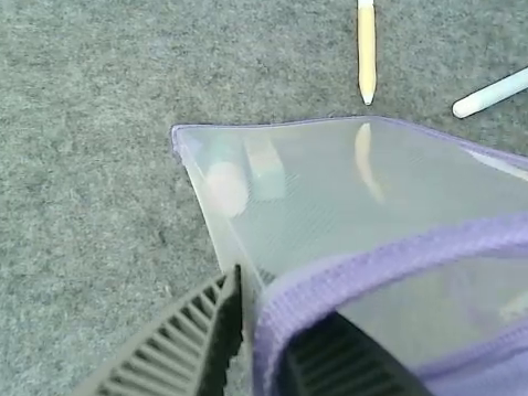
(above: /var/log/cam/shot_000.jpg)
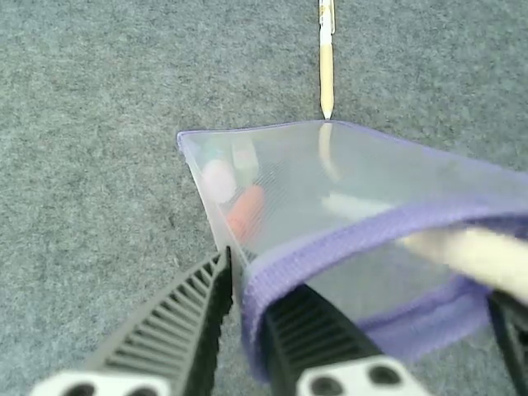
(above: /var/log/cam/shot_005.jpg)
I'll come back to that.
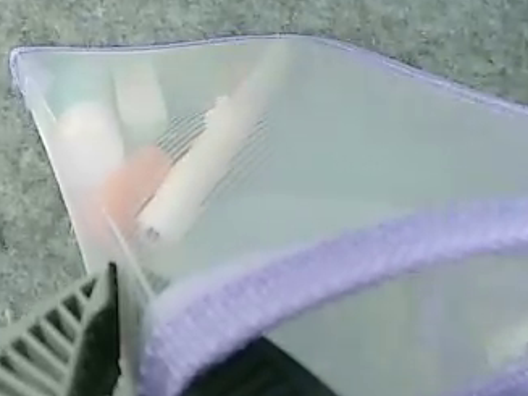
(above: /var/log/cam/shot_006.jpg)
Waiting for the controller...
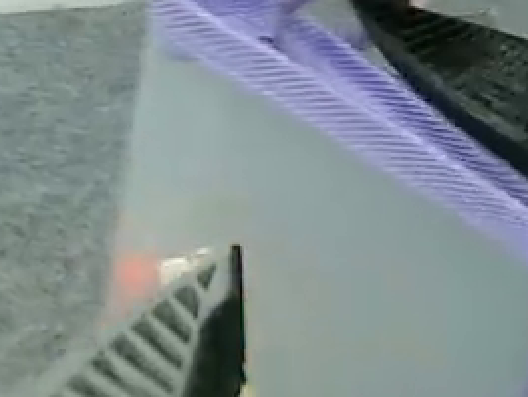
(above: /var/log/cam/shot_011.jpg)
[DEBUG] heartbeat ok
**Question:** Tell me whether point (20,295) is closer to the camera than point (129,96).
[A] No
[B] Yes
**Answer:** B

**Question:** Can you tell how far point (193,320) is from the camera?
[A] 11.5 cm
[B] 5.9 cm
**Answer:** A

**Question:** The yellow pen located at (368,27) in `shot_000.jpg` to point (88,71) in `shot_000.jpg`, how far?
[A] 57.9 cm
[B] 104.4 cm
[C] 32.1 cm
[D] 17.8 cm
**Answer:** D

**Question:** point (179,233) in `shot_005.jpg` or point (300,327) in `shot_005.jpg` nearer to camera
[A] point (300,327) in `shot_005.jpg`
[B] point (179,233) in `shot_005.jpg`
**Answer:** A

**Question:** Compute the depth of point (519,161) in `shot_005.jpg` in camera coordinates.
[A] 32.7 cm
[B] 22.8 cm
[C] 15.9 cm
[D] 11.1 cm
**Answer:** A

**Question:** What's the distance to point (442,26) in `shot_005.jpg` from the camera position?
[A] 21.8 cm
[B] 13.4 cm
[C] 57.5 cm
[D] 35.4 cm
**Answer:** D

